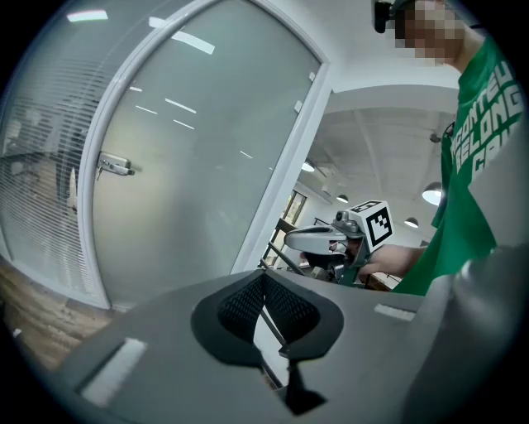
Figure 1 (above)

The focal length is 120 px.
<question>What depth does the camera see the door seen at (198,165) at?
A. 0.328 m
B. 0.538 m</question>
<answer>B. 0.538 m</answer>
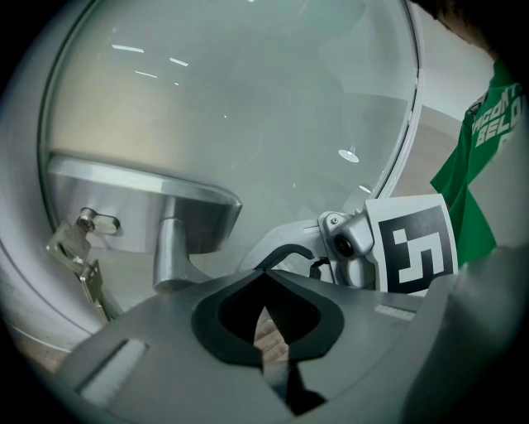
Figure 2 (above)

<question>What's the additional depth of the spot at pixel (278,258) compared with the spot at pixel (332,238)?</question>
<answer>0.025 m</answer>
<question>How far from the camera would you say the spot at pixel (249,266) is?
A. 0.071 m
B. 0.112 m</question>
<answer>B. 0.112 m</answer>
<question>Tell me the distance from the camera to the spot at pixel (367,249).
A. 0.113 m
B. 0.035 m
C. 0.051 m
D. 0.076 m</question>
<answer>D. 0.076 m</answer>
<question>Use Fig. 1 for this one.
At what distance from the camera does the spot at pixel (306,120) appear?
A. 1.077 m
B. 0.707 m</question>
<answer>B. 0.707 m</answer>
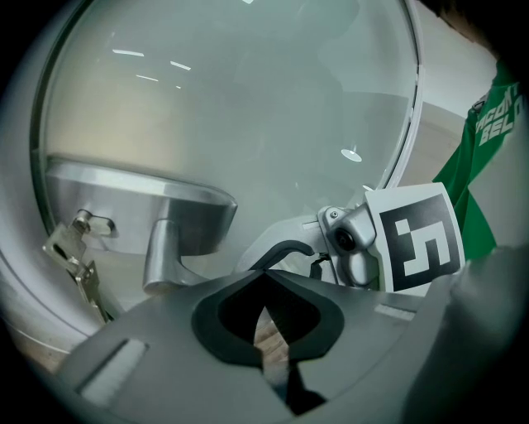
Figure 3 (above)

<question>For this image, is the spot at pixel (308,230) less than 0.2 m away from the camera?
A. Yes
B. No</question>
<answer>A. Yes</answer>
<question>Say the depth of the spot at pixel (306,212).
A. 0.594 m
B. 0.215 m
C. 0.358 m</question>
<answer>B. 0.215 m</answer>
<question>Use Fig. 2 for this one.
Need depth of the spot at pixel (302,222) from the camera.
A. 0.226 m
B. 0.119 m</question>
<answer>B. 0.119 m</answer>
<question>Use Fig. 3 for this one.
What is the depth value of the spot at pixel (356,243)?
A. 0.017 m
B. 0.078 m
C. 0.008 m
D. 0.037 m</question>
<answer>B. 0.078 m</answer>
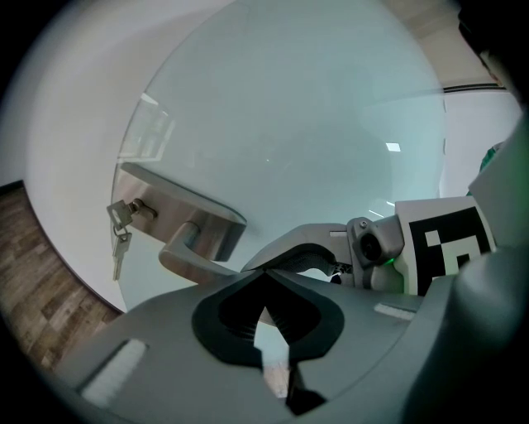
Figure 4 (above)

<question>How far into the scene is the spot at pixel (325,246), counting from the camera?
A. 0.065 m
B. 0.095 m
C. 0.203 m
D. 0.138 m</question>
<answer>B. 0.095 m</answer>
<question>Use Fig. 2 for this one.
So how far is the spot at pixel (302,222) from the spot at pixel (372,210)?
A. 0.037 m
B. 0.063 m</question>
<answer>B. 0.063 m</answer>
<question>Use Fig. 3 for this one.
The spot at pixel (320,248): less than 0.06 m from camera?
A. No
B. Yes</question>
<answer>A. No</answer>
